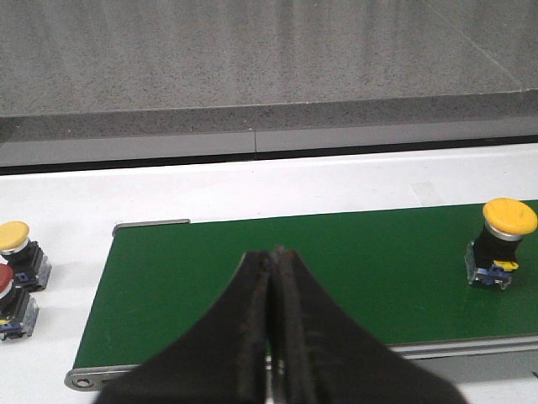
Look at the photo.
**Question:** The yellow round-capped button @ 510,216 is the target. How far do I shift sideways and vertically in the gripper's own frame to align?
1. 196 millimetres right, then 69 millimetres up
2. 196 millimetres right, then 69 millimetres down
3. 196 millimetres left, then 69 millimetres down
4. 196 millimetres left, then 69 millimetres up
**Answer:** 2. 196 millimetres right, then 69 millimetres down

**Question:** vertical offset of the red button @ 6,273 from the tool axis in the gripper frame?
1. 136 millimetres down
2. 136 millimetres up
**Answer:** 1. 136 millimetres down

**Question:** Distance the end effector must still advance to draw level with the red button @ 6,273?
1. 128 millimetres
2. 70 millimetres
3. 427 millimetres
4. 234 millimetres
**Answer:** 4. 234 millimetres

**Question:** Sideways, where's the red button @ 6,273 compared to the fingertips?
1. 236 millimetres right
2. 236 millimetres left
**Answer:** 2. 236 millimetres left

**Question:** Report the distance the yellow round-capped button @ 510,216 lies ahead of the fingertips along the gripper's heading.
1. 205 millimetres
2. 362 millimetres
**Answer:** 1. 205 millimetres

